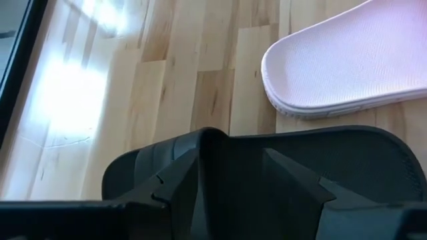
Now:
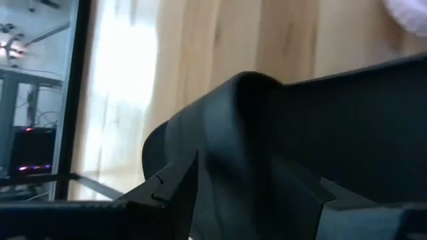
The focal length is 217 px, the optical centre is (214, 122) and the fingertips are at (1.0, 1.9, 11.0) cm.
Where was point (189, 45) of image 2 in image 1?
[139, 95]
